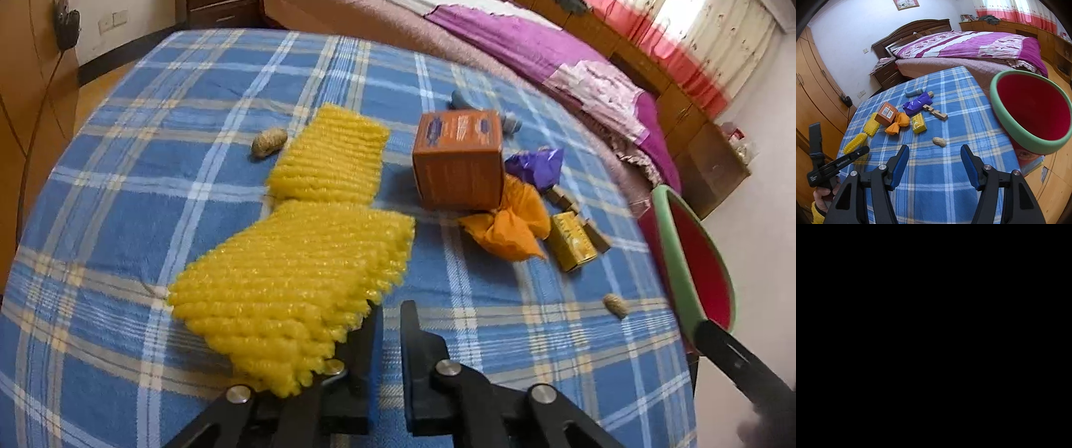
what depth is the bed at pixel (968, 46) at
Depth: 644 mm.

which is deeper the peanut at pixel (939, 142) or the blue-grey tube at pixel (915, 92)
The blue-grey tube is further away.

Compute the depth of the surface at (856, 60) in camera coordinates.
It's 1280 mm away.

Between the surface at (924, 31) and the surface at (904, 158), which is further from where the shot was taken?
The more distant is the surface at (924, 31).

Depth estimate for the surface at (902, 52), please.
Looks like 1451 mm.

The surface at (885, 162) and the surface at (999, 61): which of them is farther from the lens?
It's the surface at (999, 61).

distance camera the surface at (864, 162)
About 217 mm from the camera.

